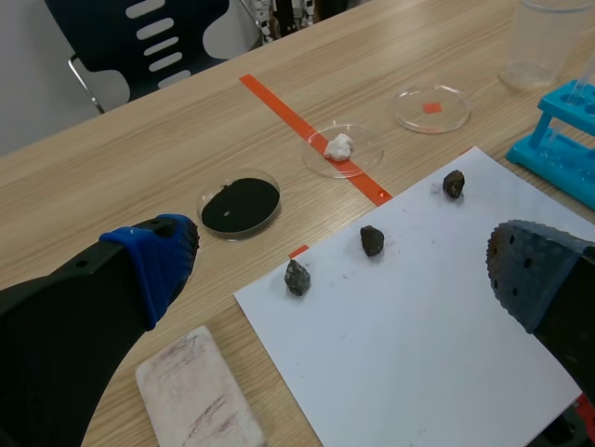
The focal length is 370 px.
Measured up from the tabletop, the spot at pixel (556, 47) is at 5.0 cm.
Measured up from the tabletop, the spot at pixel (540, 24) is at 7.3 cm.
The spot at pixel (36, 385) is 22.1 cm above the tabletop.
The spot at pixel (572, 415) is 0.0 cm above the tabletop.
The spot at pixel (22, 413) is 22.1 cm above the tabletop.
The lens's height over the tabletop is 28.0 cm.
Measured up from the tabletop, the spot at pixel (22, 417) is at 22.0 cm.
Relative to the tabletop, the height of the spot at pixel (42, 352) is 22.3 cm.
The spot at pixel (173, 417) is 1.5 cm above the tabletop.
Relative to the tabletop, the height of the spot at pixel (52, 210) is 0.0 cm.
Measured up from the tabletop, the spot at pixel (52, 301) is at 22.7 cm.
